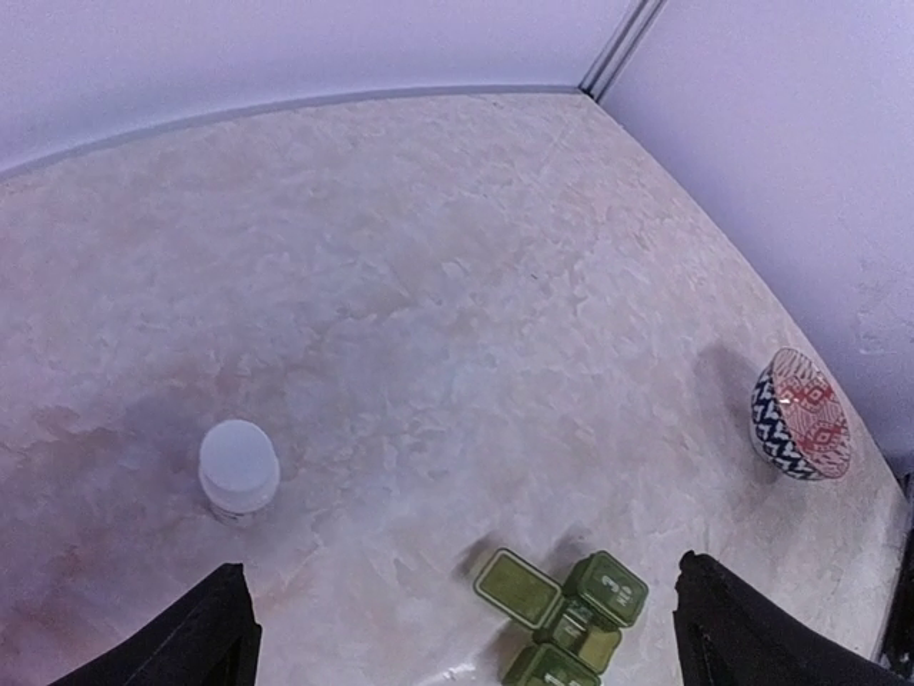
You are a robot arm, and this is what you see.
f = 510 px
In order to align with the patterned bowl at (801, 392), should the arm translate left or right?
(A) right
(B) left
A
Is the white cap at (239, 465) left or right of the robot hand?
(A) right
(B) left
B
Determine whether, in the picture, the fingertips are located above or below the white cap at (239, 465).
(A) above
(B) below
B
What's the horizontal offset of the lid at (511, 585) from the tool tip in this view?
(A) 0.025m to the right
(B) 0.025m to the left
A
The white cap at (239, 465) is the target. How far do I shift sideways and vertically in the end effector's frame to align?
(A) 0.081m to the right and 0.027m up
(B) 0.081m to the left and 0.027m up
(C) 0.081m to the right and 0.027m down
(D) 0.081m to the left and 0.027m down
D
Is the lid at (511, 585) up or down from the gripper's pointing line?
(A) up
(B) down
B
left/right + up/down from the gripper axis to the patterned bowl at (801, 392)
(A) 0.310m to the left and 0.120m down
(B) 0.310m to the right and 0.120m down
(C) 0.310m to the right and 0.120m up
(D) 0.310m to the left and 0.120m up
B
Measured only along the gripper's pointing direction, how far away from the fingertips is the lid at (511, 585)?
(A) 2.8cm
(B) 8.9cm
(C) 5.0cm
B
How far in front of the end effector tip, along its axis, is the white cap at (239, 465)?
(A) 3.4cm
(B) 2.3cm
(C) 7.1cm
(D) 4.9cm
C
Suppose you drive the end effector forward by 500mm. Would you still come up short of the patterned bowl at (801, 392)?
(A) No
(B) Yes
A
